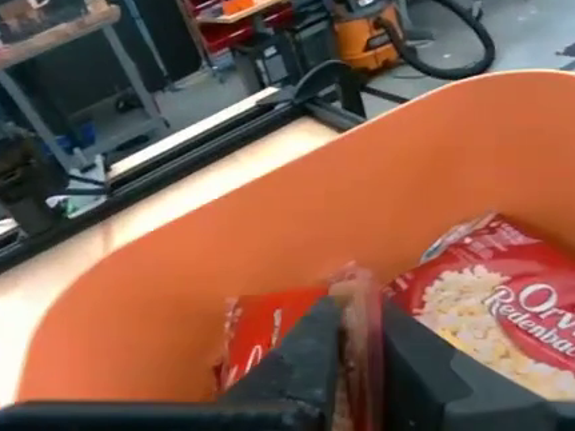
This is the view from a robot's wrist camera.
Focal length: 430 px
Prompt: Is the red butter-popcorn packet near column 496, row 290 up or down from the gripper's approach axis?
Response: down

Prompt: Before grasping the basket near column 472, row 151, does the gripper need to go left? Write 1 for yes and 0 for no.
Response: 0

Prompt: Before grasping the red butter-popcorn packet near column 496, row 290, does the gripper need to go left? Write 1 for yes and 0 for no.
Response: 0

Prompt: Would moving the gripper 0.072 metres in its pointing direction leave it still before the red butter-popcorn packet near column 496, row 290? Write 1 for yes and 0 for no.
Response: 1

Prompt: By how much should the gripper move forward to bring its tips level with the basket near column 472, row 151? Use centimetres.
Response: 17.2

